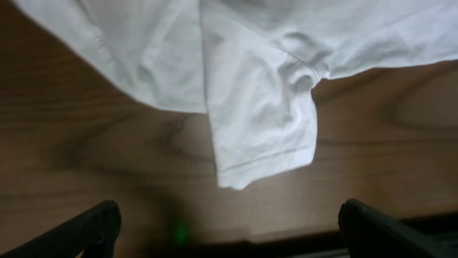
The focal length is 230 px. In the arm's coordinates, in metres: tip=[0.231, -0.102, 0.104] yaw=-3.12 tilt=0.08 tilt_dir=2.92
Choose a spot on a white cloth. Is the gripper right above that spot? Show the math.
White cloth: at (234, 56)
Going straight down, the gripper lands at: (219, 106)
Gap right in the picture ≈ 0.012 m
Gap up in the picture ≈ 0.041 m
Picture right, in the arm's axes = (cos(yaw), sin(yaw)) = (cos(-3.12), sin(-3.12)) = (-1.000, -0.022)
Picture up, in the arm's axes = (-sin(yaw), cos(yaw)) = (0.022, -1.000)
Move = gap right × picture right + gap up × picture up = 0.012 × (-1.000, -0.022) + 0.041 × (0.022, -1.000) = (-0.011, -0.041) m
Target = tip + move = (0.231, -0.102) + (-0.011, -0.041) = (0.220, -0.143) m
Distance to move = √((-0.011)² + (-0.041)²) = 0.042 m
Lined up (within 0.02 m)? 0.042 ≥ 0.02, so no
